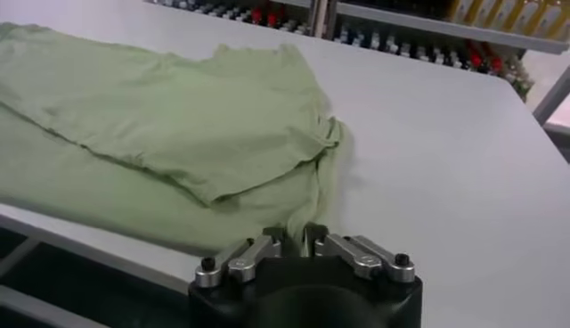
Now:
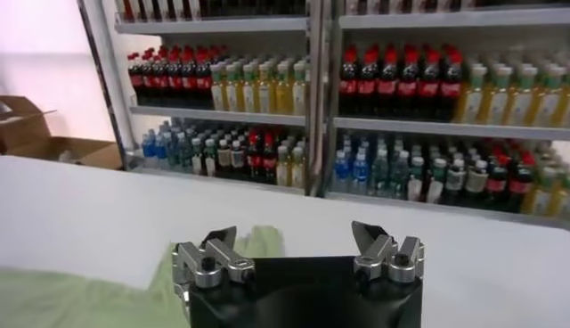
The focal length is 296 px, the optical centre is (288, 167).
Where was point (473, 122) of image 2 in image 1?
[460, 22]
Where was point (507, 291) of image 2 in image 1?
[448, 96]
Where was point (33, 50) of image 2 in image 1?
out of view
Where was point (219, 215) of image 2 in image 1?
[252, 39]
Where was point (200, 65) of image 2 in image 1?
out of view
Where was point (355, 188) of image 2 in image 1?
hidden
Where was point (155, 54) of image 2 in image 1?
out of view
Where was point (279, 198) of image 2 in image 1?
[297, 36]
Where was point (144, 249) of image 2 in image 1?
[200, 49]
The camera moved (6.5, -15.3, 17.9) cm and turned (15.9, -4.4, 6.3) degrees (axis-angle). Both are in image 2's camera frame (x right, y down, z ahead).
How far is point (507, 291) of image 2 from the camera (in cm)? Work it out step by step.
Same point in image 1: (448, 96)
Lens distortion: small
With the camera's turn undone = (448, 96) rotated by (-15.9, 4.4, -6.3) degrees = (468, 160)
Parallax in y = 160 - 291 = -131 px
Pixels from centre = 160 - 167 = -7 px
Depth = (focal length * move down - pixels from centre * move ahead) / parallax = (296 * (-15.3) - (-7) * 17.9) / (-131) = (-4528.8 - (-125.3)) / (-131) = -4403.5 / (-131) = 33.6 cm
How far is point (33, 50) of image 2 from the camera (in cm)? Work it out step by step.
Same point in image 1: out of view, so can't triangulate
Estimated depth ≈ 221.4 cm
